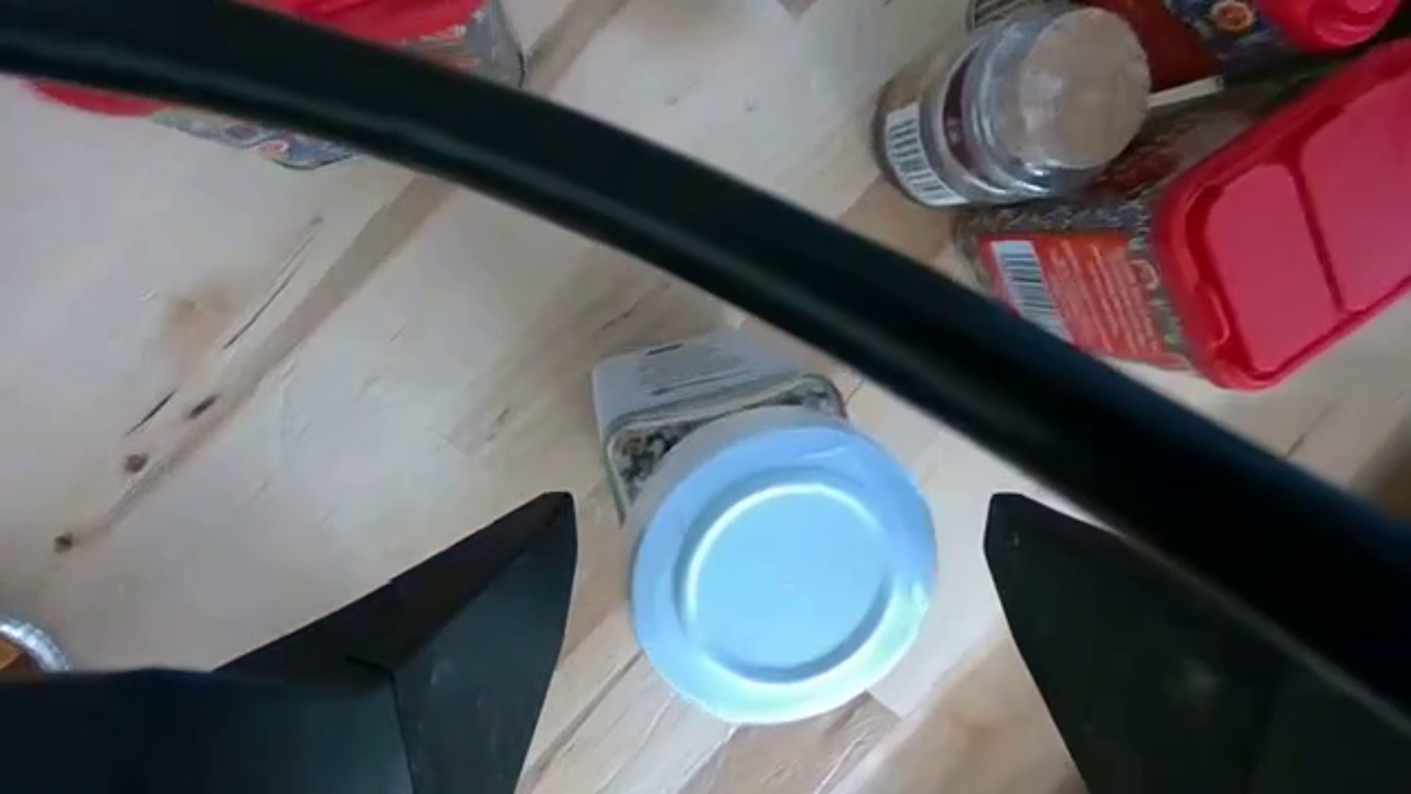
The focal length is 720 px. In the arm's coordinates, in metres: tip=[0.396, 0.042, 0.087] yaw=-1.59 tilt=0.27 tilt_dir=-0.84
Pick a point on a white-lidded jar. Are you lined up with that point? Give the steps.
White-lidded jar: at (777, 514)
Spot straight below the gripper: (783, 522)
Offset right in the image ≈ -0.005 m
Offset up in the image ≈ 0.006 m
Image right, in the arm's axes = (cos(yaw), sin(yaw)) = (cos(-1.59), sin(-1.59)) = (-0.019, -1.000)
Image up, in the arm's axes = (-sin(yaw), cos(yaw)) = (1.000, -0.019)
Move = offset right × image right + offset up × image up = -0.005 × (-0.019, -1.000) + 0.006 × (1.000, -0.019) = (0.006, 0.005) m
Goal = tip + move = (0.396, 0.042) + (0.006, 0.005) = (0.402, 0.047) m
Length of the move = √(0.006² + 0.005²) = 0.008 m
Lined up (within 0.02 m)? 0.008 < 0.02, so yes
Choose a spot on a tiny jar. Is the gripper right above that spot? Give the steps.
Tiny jar: at (1010, 113)
Spot straight below the gripper: (783, 522)
Offset right in the image ≈ 0.059 m
Offset up in the image ≈ 0.070 m
Image right, in the arm's axes = (cos(yaw), sin(yaw)) = (cos(-1.59), sin(-1.59)) = (-0.019, -1.000)
Image up, in the arm's axes = (-sin(yaw), cos(yaw)) = (1.000, -0.019)
Move = offset right × image right + offset up × image up = 0.059 × (-0.019, -1.000) + 0.070 × (1.000, -0.019) = (0.069, -0.060) m
Goal = tip + move = (0.396, 0.042) + (0.069, -0.060) = (0.465, -0.018) m
Length of the move = √(0.069² + (-0.060)²) = 0.091 m
Lined up (within 0.02 m)? 0.091 ≥ 0.02, so no
